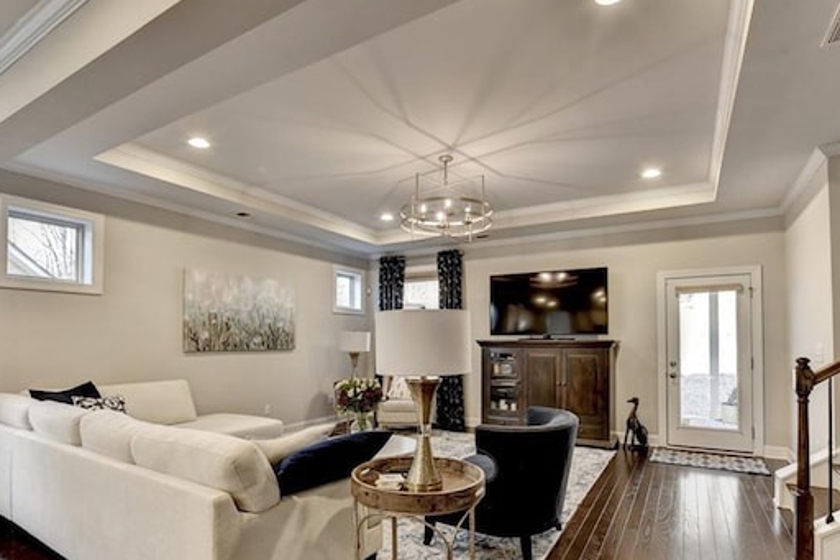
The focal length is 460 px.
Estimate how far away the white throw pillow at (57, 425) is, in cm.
256.8
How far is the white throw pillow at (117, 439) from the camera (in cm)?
226.8
